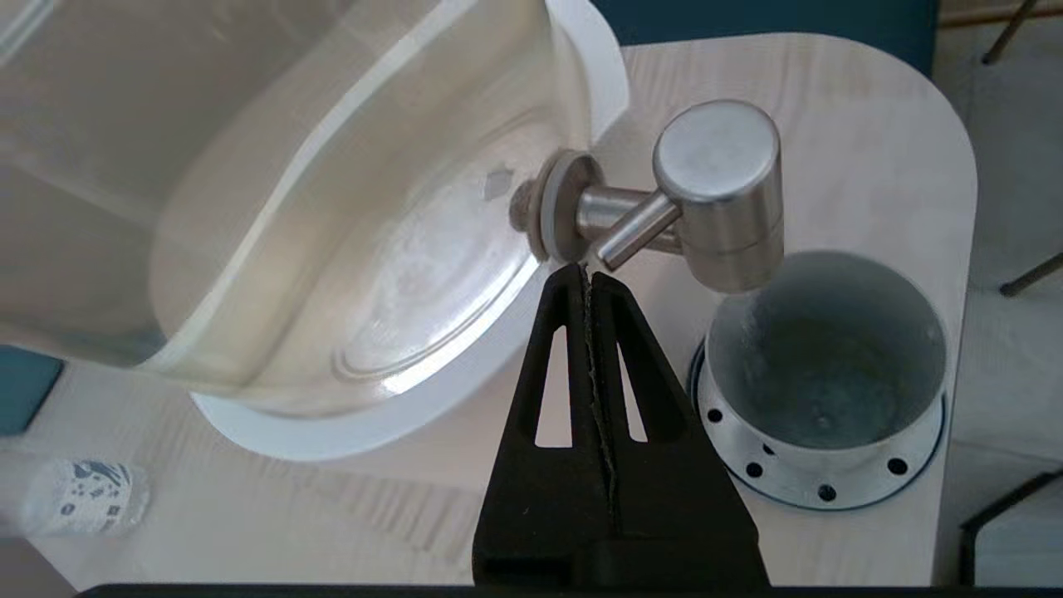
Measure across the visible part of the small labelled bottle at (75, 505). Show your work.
Real size ≈ 7.0 cm
Edges: (75, 459), (75, 534)
Size in pixels = 534 - 459 = 75 px
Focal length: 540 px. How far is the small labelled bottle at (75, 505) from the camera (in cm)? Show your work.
Distance from the camera = focal length · real size / size in pixels = 540 · 7.0 / 75 = 50.4 cm
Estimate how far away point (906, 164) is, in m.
0.35
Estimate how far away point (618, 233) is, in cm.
11.8
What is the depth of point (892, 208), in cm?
34.5
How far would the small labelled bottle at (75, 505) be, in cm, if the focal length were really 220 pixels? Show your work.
Distance from the camera = focal length · real size / size in pixels = 220 · 7.0 / 75 = 20.5 cm
